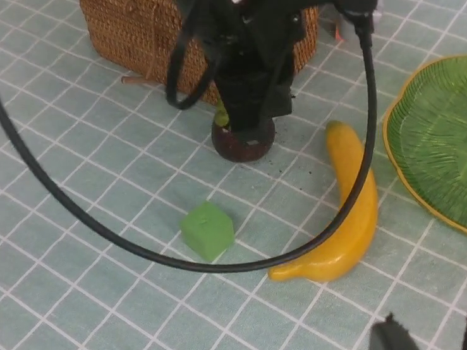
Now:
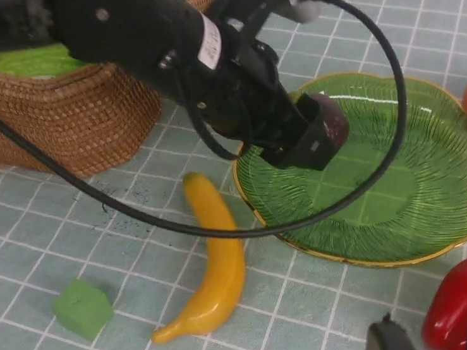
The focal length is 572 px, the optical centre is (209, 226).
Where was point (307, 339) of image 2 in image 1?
[428, 311]
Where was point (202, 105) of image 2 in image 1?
moved
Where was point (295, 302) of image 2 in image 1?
[422, 272]
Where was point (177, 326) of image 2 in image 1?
[296, 268]
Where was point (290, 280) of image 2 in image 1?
[420, 248]
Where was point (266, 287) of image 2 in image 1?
[394, 250]
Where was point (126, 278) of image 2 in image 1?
[252, 211]
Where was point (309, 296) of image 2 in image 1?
[437, 269]
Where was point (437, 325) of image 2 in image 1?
out of view
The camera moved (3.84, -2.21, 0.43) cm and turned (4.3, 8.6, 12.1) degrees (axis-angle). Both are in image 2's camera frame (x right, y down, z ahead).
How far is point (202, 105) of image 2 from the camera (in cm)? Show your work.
Same point in image 1: it moved, so can't triangulate
Depth ≈ 38.9 cm
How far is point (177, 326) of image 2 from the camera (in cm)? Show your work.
Same point in image 1: (296, 268)
Lens distortion: small
Corrected for the turn = (296, 268) rotated by (-4.3, -8.6, -12.1) degrees = (222, 300)
Disparity in x = 222 − 177 = 45 px
Pixels from centre = 222 − 209 = 13 px
Depth = (focal length × move right − pixels from centre × move ahead) / disparity = (572 × 3.84 − 13 × 0.43) / 45 = (2196.48 − 5.59) / 45 = 2190.89 / 45 = 48.7 cm
